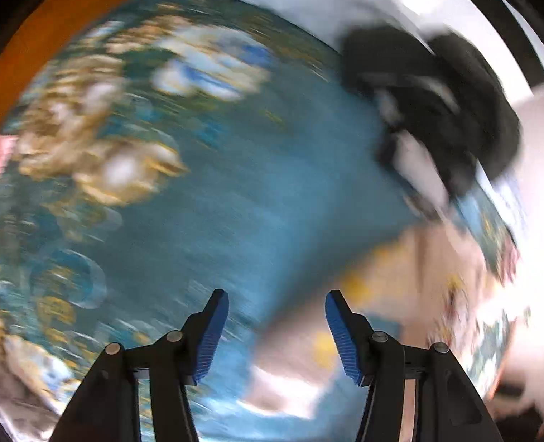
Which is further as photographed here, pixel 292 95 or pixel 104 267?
pixel 292 95

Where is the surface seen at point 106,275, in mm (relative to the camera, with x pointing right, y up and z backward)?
(-150, -48, -153)

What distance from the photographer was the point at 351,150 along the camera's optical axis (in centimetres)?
28.0

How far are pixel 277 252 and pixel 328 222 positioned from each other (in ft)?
0.232

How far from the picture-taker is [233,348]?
18.8 centimetres

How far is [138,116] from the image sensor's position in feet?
0.610

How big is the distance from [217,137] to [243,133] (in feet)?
0.101

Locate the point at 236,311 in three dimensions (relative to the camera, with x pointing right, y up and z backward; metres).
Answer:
(-0.034, -0.087, -0.197)

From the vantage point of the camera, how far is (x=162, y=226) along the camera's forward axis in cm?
18.3

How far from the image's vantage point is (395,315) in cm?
24.5

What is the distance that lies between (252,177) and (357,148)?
0.166 metres

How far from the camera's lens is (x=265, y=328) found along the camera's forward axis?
0.660 feet

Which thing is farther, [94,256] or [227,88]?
[227,88]

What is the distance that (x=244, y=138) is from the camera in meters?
0.229

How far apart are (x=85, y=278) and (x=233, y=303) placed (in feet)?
0.491

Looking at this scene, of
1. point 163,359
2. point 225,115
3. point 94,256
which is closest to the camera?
point 163,359

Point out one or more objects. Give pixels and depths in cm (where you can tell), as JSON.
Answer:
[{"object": "teal floral bedspread", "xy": [235, 199], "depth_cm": 21.6}, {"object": "beige sweater", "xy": [407, 270]}]

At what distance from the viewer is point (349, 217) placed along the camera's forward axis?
258 mm
